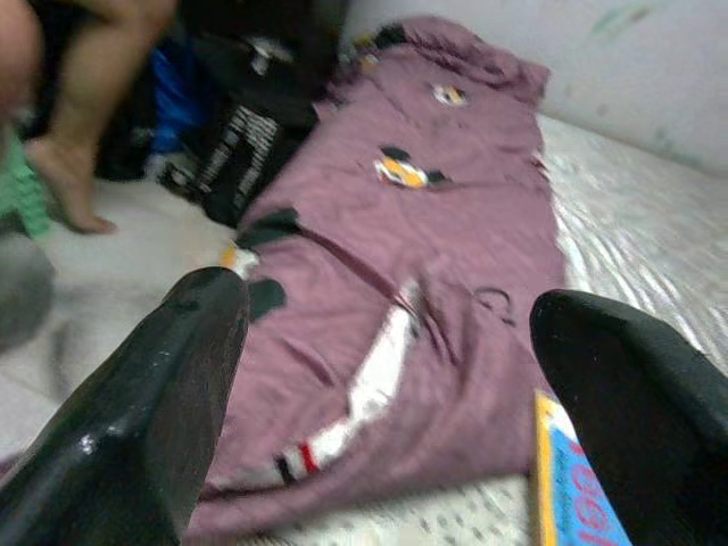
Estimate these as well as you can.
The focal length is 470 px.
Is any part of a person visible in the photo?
Yes, a bare leg and foot can be seen at the upper left.
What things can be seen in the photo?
Cartoon-print blanket, black gripper fingers, dark bag, person's bare leg and foot, green plastic object, blue and yellow printed item, wall
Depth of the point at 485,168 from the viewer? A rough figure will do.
Somewhere near 0.86 m.
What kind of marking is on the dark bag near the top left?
White lettering
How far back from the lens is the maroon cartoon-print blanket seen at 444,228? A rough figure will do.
It's 0.66 m away.
